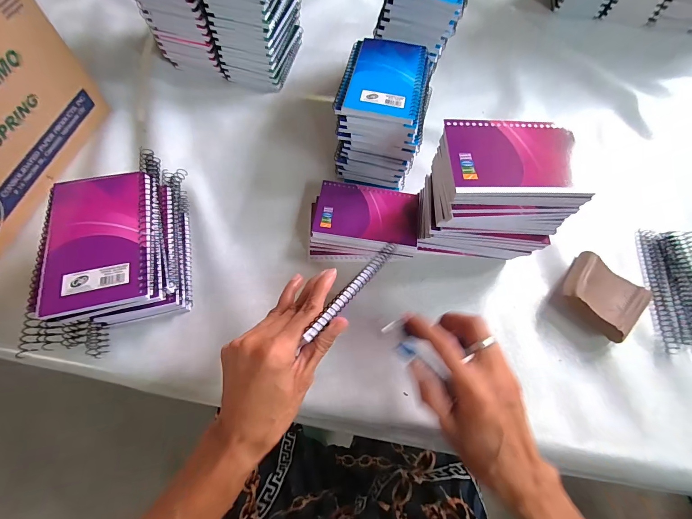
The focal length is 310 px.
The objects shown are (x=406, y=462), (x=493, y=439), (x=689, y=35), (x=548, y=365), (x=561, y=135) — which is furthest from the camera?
(x=689, y=35)

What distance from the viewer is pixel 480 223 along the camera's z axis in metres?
0.334

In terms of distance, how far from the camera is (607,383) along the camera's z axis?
13.71 inches

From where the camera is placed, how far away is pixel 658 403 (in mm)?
344

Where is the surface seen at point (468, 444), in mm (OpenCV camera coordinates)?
(88, 133, 223)

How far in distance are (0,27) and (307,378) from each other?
472 mm

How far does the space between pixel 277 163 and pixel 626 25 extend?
0.805m

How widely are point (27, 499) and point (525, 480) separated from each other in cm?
149.4

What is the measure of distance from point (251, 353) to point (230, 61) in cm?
48.5

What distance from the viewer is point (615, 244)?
431 mm

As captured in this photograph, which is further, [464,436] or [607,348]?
[607,348]

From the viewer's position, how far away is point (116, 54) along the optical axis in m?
0.536

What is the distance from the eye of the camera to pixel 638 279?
1.338ft

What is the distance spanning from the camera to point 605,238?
44.1 cm

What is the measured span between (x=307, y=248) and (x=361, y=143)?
14.9cm

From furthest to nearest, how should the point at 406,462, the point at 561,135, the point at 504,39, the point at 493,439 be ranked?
the point at 504,39
the point at 406,462
the point at 561,135
the point at 493,439

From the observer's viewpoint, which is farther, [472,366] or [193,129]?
[193,129]

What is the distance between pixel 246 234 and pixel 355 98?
21.4 centimetres

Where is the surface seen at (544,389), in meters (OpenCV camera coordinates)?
(0.219, 0.143, 0.343)

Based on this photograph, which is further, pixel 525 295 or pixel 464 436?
pixel 525 295

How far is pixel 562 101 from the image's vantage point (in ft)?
1.753

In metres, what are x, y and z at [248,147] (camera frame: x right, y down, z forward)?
(-0.150, -0.172, 0.477)

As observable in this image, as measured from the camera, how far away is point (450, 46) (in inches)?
22.47
